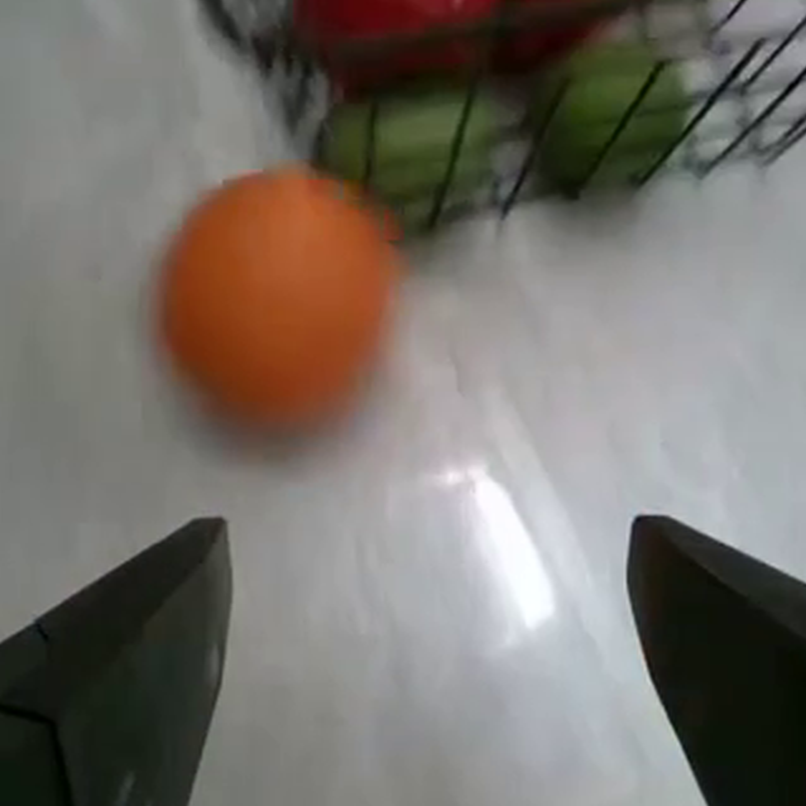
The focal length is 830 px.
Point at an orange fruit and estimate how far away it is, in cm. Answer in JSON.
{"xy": [276, 296], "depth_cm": 21.4}
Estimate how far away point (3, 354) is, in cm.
28.2
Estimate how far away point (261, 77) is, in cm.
31.0
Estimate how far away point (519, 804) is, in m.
0.231
